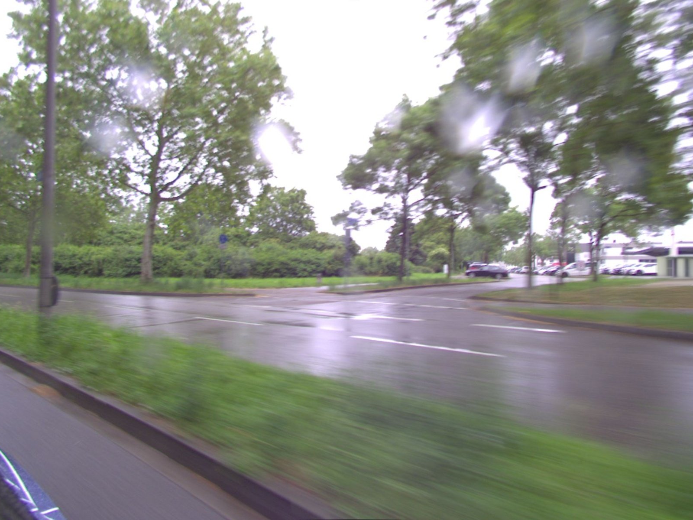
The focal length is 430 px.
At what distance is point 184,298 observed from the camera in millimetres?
19331

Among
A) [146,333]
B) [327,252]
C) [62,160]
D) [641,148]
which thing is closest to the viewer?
[641,148]

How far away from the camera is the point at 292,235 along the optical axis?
56.1m

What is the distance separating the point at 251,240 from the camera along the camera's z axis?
53926mm

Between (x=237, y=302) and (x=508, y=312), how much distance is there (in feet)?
34.3

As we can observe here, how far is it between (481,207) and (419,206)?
17.6 ft

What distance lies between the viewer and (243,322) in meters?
11.0

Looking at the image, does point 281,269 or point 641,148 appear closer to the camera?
point 641,148

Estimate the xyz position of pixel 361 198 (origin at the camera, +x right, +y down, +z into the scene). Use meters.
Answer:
(0.96, -3.80, 27.57)

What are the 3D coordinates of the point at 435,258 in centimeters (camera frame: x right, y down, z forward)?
(1233, -28, 5964)

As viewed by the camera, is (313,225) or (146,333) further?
(313,225)

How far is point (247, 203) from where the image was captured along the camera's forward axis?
2732 cm

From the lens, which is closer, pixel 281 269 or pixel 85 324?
pixel 85 324

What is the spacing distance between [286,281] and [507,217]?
3408cm

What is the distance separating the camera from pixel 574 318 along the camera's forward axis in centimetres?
960

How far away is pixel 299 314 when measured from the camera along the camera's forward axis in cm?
1254

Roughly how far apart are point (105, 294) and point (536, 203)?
69.5ft

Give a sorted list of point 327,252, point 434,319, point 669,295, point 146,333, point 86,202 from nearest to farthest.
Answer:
point 434,319
point 669,295
point 146,333
point 86,202
point 327,252

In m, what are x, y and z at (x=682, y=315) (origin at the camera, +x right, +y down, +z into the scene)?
(7.65, 1.23, 9.66)

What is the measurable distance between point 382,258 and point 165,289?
83.8 ft

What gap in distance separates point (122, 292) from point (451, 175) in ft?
58.4

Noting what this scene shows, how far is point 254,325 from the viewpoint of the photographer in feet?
35.1

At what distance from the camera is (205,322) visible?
11390 mm
